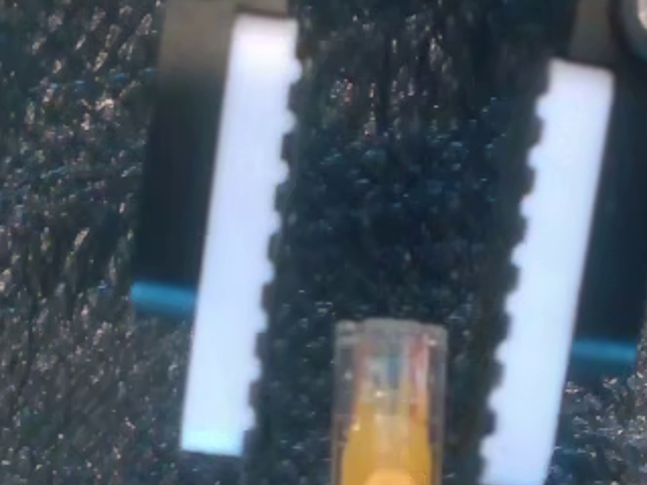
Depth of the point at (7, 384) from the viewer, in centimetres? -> 38.4 cm.
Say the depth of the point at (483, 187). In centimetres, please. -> 37.7 cm.
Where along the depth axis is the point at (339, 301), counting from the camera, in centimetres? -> 37.6 cm.
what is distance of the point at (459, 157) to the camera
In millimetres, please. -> 379 mm.
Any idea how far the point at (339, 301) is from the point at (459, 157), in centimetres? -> 5.7 cm.
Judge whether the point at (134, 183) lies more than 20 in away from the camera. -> No.
